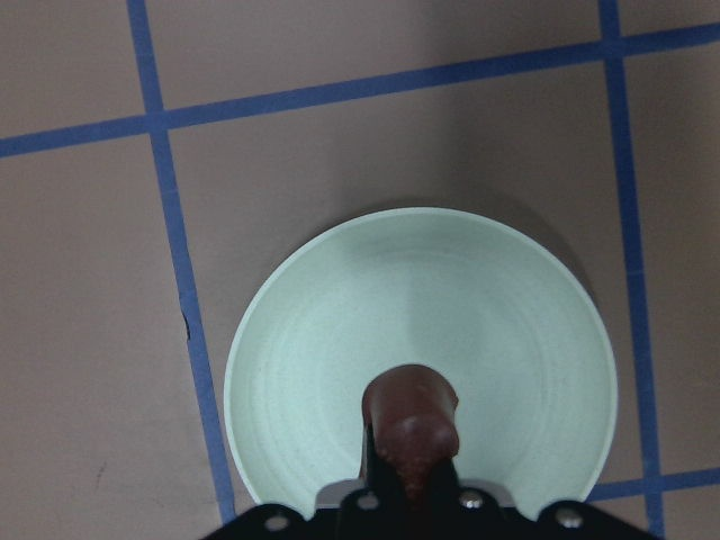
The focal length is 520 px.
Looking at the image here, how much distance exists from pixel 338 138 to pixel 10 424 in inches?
9.74

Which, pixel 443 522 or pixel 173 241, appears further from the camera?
pixel 173 241

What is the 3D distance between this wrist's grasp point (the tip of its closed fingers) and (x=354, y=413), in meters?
0.131

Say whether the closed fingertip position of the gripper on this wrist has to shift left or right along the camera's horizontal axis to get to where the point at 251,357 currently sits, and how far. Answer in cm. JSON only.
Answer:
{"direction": "left", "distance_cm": 7.1}

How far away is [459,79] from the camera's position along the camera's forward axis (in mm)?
271

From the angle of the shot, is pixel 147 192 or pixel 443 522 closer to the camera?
pixel 443 522

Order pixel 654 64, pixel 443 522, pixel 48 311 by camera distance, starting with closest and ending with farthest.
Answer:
pixel 443 522, pixel 654 64, pixel 48 311

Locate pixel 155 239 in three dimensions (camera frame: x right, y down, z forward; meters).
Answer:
(-0.114, -0.016, 0.283)

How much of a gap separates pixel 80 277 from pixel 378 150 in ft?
0.583

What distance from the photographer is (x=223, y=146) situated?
0.909ft

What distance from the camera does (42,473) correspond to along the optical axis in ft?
0.984

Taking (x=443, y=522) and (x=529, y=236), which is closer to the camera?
(x=443, y=522)

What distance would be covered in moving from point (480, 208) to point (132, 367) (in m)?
0.212

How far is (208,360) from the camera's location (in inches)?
11.43

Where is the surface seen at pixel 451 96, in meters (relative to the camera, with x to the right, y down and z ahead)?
(0.045, -0.090, 0.272)

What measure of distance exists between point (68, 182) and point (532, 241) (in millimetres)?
246

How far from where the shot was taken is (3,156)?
0.280 metres

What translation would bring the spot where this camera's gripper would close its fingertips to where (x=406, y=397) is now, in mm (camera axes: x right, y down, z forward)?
(0, -23, -16)

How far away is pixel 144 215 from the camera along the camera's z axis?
0.282 metres

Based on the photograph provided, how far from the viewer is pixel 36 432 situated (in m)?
0.297

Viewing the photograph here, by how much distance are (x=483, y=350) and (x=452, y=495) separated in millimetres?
173

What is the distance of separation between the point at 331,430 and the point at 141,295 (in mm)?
129

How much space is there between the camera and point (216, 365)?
29.1 cm

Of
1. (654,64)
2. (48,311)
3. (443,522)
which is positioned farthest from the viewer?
(48,311)

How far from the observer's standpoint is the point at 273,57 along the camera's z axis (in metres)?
0.271

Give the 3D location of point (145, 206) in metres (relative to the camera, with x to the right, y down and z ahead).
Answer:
(-0.119, -0.034, 0.281)

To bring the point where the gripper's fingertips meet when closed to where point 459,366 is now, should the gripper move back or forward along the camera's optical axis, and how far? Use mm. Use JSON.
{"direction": "forward", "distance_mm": 125}
